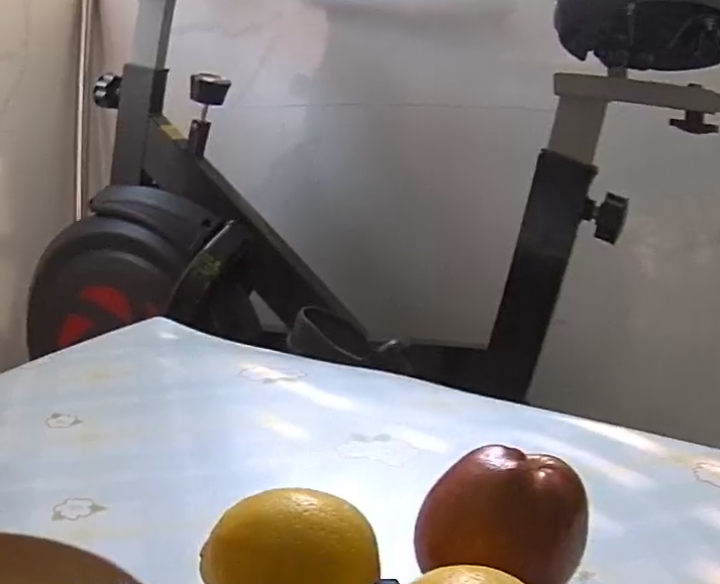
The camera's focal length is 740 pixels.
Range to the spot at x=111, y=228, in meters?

I'd say 1.060 m.

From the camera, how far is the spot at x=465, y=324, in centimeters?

119.1 cm.

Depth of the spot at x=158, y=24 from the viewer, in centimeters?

97.6 cm from the camera.

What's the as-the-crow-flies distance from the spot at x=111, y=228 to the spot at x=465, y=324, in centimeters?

Best guess: 55.9 cm.

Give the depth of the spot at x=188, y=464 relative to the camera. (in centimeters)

The depth is 39.0 cm.

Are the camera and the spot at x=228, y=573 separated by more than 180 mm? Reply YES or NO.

YES.

